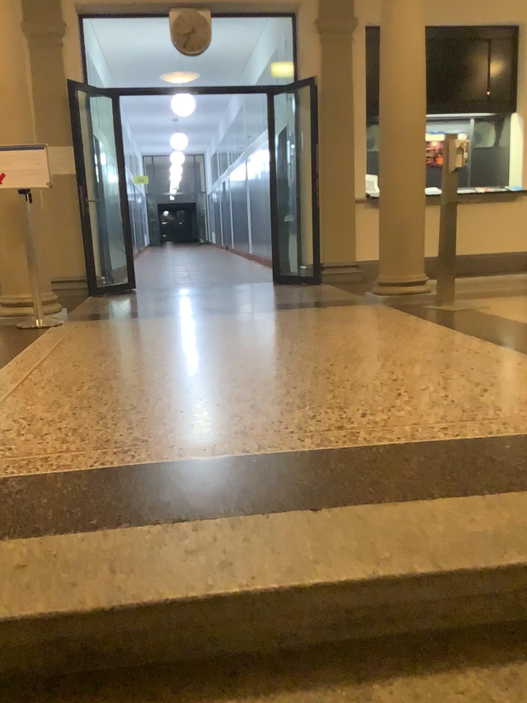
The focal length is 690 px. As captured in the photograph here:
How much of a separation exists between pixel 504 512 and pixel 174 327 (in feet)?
11.0

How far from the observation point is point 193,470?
203 cm

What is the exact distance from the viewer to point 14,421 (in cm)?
265

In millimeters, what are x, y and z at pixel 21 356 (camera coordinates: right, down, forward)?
(-1421, 28, 4028)

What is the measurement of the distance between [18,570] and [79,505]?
0.34 m

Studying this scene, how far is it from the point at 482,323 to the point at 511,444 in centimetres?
237

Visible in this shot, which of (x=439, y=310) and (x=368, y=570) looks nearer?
(x=368, y=570)

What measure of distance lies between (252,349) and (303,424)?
1.47m

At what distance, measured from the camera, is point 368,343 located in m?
3.94

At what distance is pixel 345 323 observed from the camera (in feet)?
15.2

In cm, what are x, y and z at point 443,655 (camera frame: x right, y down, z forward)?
(36, 61, 136)

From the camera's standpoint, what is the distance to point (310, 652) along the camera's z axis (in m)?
1.39

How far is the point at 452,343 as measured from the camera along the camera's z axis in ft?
12.6

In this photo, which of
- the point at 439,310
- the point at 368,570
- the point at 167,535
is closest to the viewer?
the point at 368,570

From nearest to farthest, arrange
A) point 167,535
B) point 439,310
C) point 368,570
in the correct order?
point 368,570 → point 167,535 → point 439,310

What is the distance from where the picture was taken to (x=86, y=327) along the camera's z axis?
4976 millimetres

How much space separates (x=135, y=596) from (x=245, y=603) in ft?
0.73

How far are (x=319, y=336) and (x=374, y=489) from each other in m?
2.41

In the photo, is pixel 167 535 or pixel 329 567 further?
pixel 167 535

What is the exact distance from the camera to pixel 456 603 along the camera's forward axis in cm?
146

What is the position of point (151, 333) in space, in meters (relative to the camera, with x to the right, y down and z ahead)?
(-0.74, -0.12, 4.55)

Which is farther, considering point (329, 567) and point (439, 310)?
point (439, 310)

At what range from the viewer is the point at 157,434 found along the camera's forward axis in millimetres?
2388
